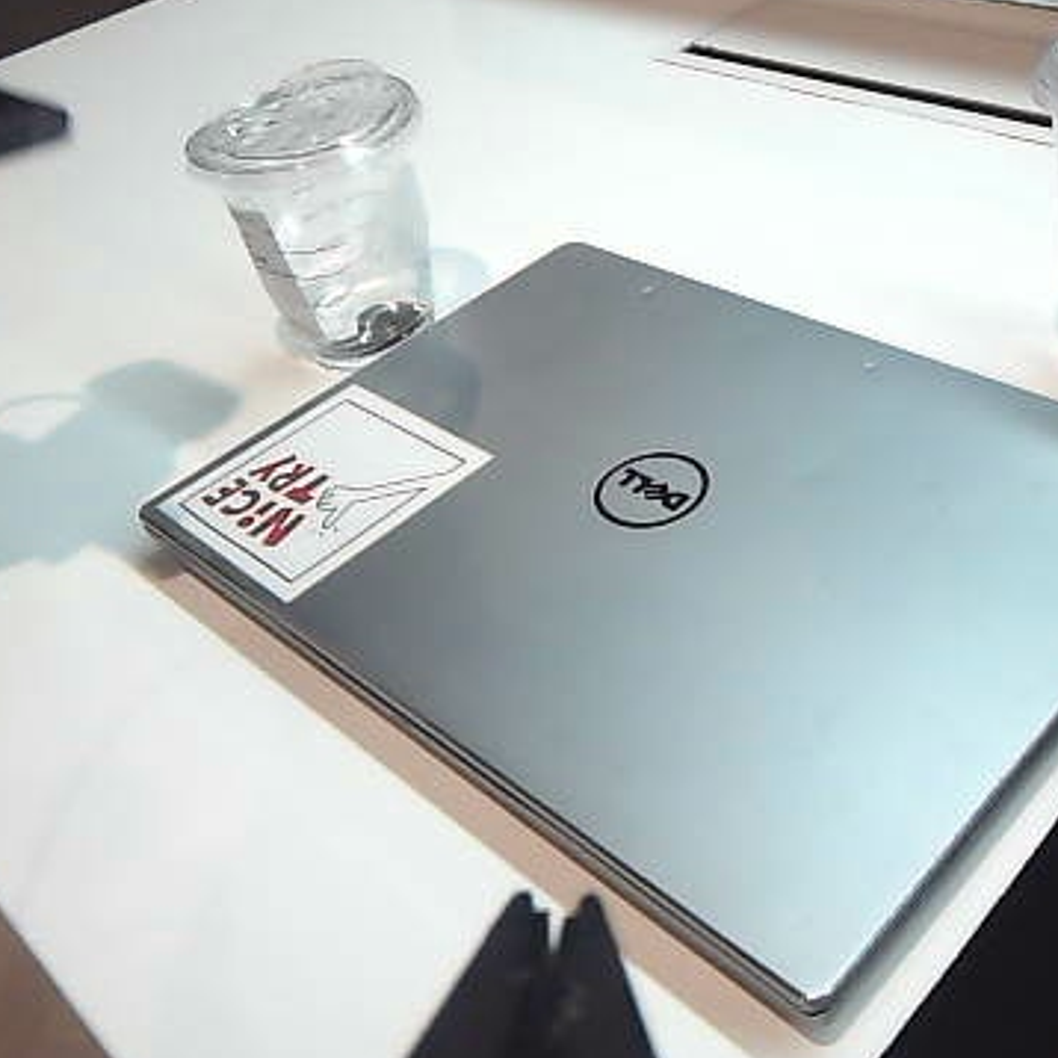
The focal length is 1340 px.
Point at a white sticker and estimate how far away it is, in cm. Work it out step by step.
Pixel: (347, 471)
Endpoints: (222, 554), (417, 420)
Span in the image = √((417 − 222)² + (554 − 420)²) = 237 px
Actual span ≈ 8.7 cm
Depth = focal length × actual span / span in the image = 1340 × 8.7 / 237 = 49.2 cm
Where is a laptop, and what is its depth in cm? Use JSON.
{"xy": [734, 580], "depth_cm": 42.2}
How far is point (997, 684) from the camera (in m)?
0.37
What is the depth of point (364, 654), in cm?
42.1
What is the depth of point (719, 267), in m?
0.62
